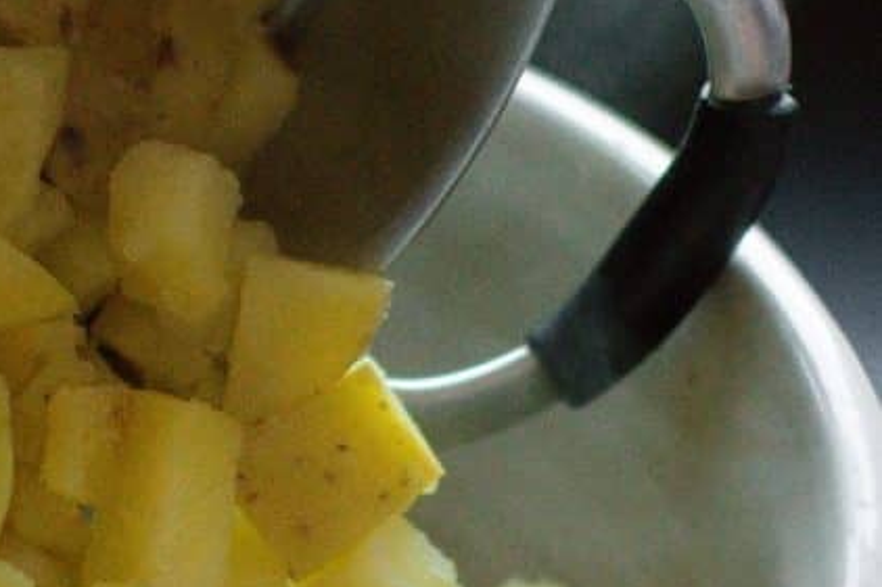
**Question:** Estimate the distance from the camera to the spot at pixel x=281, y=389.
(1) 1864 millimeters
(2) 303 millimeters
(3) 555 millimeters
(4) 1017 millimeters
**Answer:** (3)

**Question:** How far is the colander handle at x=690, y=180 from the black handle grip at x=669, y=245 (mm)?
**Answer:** 12 millimeters.

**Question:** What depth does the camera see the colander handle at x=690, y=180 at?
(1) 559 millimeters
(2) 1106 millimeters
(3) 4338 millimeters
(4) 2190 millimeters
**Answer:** (1)

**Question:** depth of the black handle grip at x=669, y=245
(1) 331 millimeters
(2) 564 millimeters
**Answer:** (2)

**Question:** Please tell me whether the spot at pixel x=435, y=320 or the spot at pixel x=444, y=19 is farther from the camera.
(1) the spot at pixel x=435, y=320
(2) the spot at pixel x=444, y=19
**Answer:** (1)

